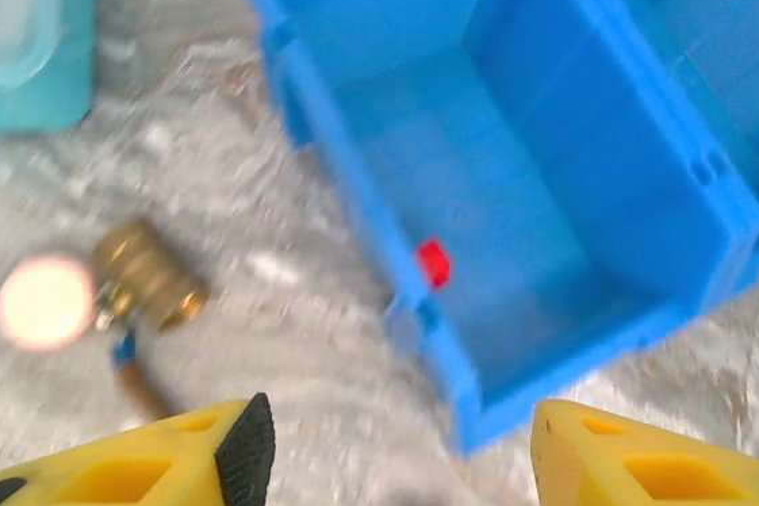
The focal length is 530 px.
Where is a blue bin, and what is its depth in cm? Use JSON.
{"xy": [490, 114], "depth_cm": 35.5}
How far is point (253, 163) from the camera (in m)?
0.331
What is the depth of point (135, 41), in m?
0.345
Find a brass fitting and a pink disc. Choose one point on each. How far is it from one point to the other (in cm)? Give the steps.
Brass fitting: at (148, 282), depth ~ 27.2 cm
Pink disc: at (46, 299), depth ~ 27.7 cm
Gap across the image ~ 5.7 cm
Depth gap = 27.7 - 27.2 = 0.5 cm
Straight-line distance = sqrt(gap across the image**2 + depth gap**2) = sqrt(5.7**2 + 0.5**2) = 5.7 cm
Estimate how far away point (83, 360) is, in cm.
29.0
